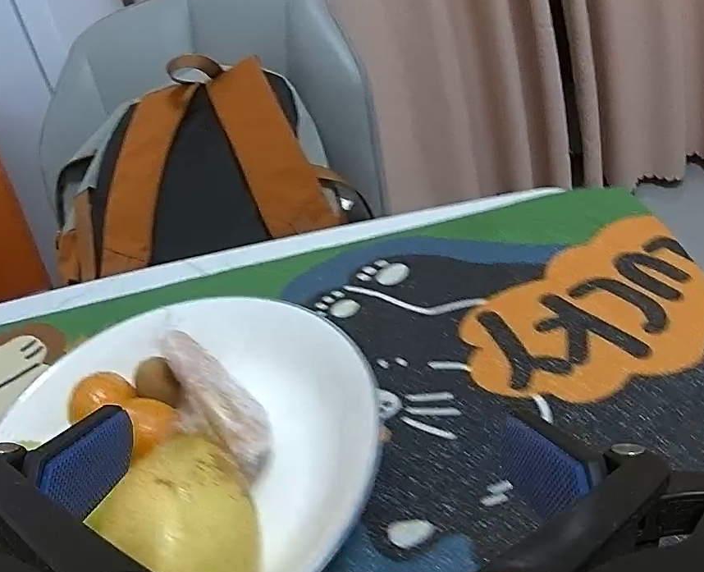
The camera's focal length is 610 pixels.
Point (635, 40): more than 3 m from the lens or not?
nope
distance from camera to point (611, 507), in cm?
roughly 7.5 cm
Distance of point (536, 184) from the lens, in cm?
roughly 161.6 cm
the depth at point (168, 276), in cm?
roughly 44.7 cm
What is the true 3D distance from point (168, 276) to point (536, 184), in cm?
roughly 136.3 cm
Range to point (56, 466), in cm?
roughly 9.7 cm
